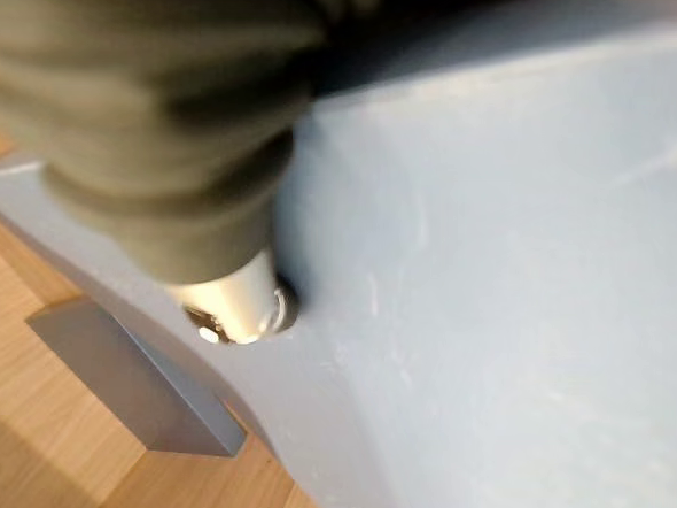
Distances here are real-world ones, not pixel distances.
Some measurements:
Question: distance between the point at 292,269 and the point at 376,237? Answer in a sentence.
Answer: The real-world distance between the point at 292,269 and the point at 376,237 is approximately 2.7 cm.

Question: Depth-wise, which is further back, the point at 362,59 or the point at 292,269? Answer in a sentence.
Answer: Depth comparison of the point at 362,59 and the point at 292,269: the farther is the point at 292,269.

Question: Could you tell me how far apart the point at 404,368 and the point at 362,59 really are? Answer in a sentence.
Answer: The point at 404,368 and the point at 362,59 are 7.4 cm apart.

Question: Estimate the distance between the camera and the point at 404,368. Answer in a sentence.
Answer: From the viewpoint of this photo, the point at 404,368 is 9.8 cm away.

